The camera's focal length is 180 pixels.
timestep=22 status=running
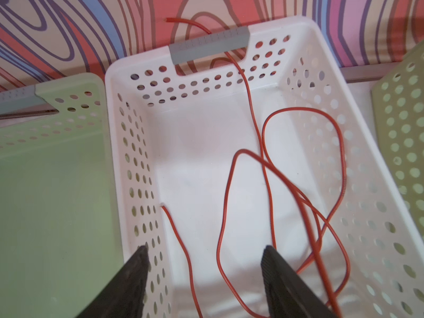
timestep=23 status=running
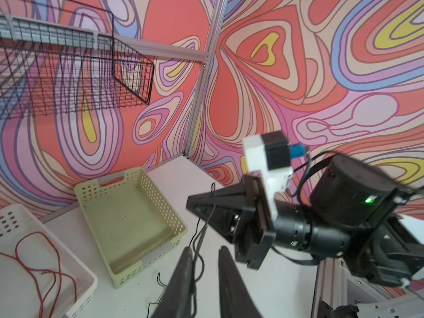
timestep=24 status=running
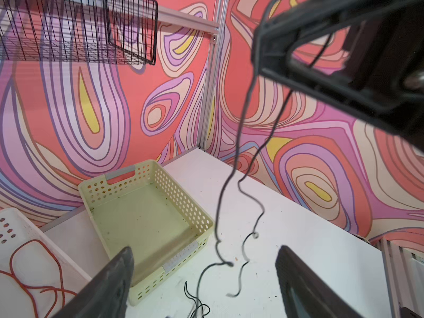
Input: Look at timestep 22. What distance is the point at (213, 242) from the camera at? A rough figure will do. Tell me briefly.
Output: 0.21 m, roughly.
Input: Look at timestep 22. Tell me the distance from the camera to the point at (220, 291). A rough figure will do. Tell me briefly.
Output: 0.19 m from the camera.
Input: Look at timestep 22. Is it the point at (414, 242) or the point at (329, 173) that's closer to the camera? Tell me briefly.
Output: The point at (414, 242) sits closer.
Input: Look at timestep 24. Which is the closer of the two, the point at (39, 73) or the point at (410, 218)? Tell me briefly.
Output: The point at (39, 73).
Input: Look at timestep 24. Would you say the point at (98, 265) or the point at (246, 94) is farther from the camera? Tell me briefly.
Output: The point at (246, 94) is the farther one.
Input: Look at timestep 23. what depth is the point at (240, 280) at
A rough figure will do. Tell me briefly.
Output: 0.07 m, roughly.
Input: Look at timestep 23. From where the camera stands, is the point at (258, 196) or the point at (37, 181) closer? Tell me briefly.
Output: That's the point at (258, 196).
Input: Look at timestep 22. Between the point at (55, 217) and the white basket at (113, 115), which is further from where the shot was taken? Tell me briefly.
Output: The point at (55, 217) is farther.
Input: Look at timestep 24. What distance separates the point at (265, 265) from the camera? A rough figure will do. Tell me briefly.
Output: Approximately 0.44 m.
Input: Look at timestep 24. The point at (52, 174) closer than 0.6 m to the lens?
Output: yes
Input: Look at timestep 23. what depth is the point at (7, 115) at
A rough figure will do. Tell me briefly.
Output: That's 0.36 m.
